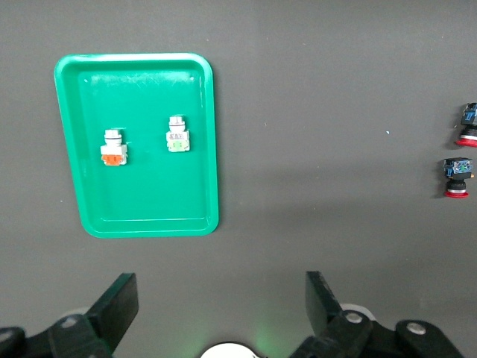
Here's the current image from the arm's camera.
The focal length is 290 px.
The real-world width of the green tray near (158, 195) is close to 26.5 centimetres.
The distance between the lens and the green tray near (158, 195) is 56.8 centimetres.
